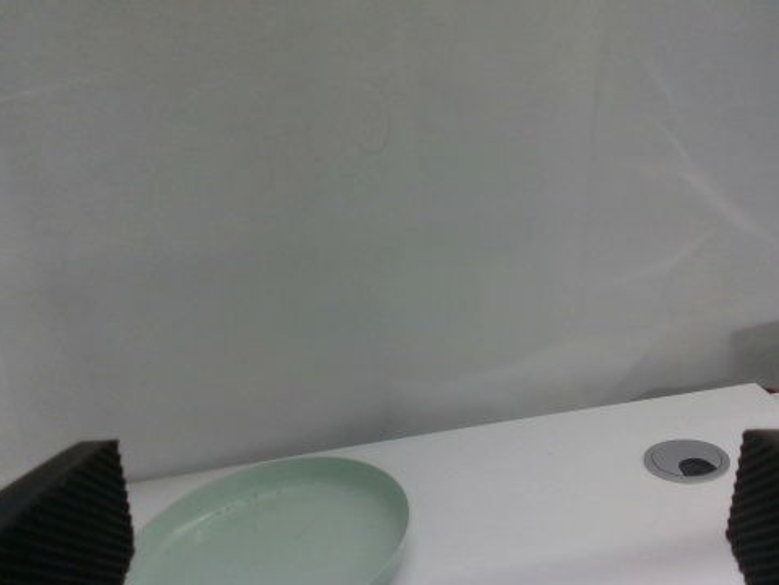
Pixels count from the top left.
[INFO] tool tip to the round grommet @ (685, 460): 0.447 m
